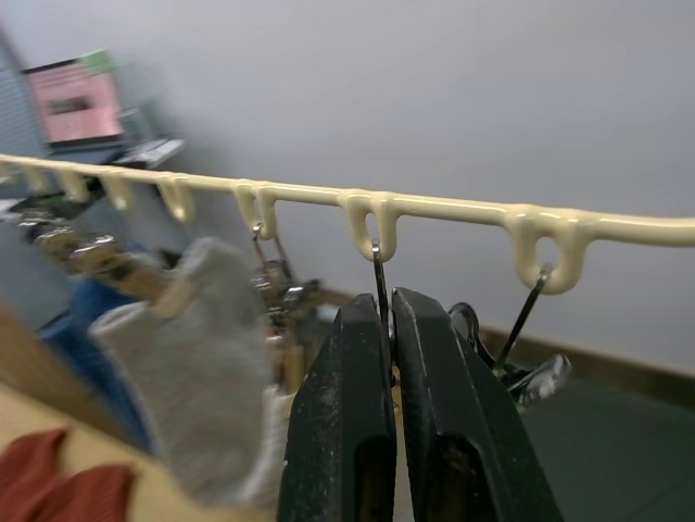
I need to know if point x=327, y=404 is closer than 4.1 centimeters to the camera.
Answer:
no
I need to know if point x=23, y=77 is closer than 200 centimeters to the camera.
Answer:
yes
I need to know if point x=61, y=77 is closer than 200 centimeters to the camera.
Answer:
yes
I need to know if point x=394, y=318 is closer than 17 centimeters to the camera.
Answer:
yes
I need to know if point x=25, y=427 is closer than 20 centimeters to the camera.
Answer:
no
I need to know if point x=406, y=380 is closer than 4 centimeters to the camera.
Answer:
no
